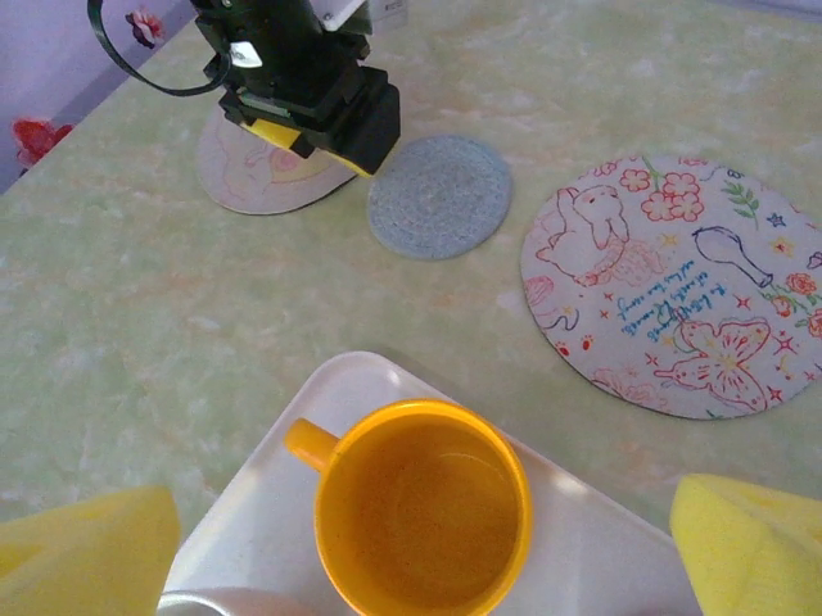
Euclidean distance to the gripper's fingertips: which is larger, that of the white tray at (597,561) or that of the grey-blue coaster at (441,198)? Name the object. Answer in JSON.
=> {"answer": "grey-blue coaster"}
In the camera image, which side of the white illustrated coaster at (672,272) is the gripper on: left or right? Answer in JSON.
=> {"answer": "left"}
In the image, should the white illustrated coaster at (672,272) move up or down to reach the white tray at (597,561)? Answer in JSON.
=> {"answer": "down"}
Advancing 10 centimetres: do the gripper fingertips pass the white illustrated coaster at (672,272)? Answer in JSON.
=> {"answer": false}
